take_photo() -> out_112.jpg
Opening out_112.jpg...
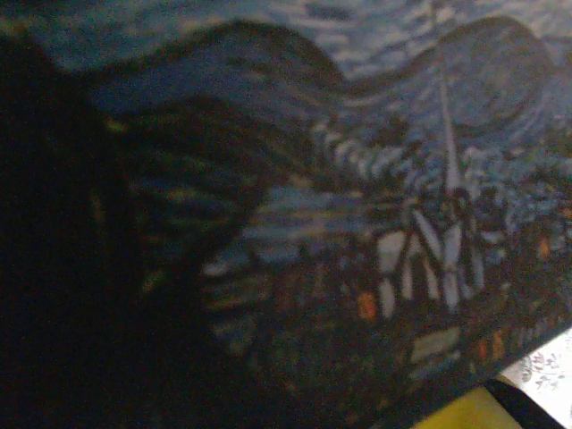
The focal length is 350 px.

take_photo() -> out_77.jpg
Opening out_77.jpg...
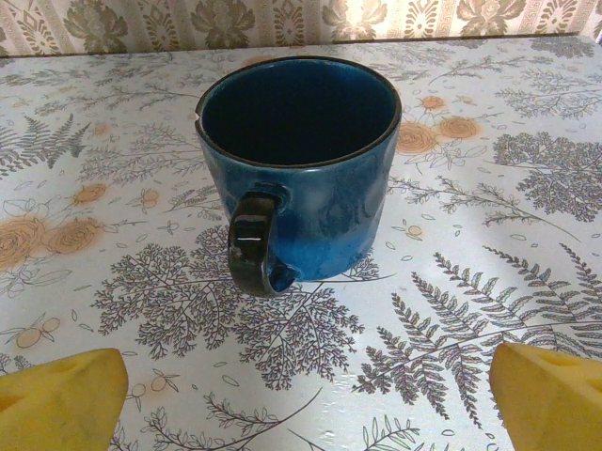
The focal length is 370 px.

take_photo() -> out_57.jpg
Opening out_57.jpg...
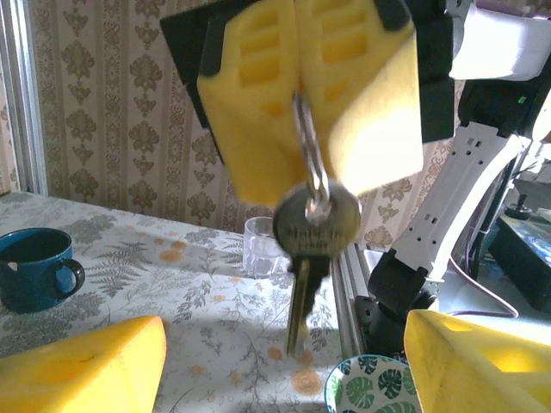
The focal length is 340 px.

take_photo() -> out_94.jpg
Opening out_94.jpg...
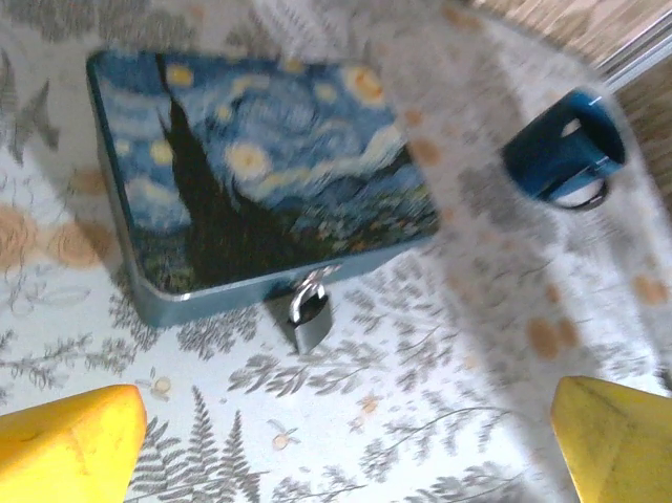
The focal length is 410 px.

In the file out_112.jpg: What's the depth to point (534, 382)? 28.8 centimetres
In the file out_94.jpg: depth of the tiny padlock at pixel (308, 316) 24.1 centimetres
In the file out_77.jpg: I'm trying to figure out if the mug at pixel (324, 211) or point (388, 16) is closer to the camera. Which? the mug at pixel (324, 211)
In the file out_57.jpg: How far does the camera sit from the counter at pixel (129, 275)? 54.8 centimetres
